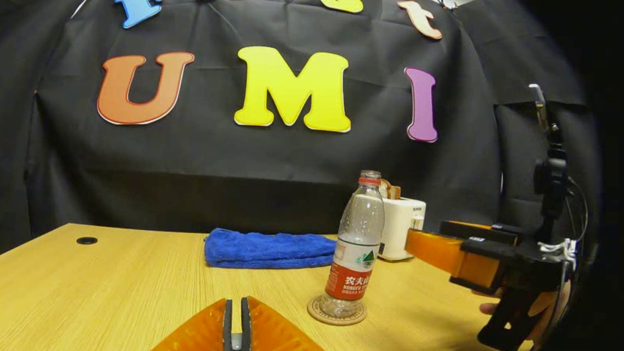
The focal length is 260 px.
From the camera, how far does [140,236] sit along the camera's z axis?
0.490 metres

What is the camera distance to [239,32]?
65.8cm

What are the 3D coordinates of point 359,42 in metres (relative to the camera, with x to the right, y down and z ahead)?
(0.205, -0.527, 0.765)

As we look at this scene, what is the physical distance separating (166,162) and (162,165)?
1.5cm

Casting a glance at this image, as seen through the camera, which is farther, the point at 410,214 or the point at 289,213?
the point at 289,213

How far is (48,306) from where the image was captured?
0.427 feet

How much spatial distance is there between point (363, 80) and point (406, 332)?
754mm

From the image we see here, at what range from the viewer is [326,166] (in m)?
0.711

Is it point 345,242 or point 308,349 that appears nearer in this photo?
point 308,349

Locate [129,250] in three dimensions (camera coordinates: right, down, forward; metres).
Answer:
(-0.367, 0.176, 0.393)

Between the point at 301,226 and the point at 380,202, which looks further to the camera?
the point at 301,226

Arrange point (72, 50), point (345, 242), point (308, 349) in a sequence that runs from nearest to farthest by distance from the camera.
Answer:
1. point (308, 349)
2. point (345, 242)
3. point (72, 50)

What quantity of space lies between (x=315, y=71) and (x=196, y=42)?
38.2cm

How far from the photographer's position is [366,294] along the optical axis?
374mm

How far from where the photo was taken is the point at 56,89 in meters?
0.439

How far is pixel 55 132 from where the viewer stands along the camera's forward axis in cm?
45.4

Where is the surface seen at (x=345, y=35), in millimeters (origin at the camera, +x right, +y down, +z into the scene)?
(157, -548, 753)

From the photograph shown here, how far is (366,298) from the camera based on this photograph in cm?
35.6

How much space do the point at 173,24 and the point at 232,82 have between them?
35.9cm

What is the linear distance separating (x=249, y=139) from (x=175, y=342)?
0.622m

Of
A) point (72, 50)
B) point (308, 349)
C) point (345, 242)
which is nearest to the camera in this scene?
point (308, 349)

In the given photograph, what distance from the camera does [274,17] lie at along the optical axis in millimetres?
689

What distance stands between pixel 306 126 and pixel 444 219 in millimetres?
633
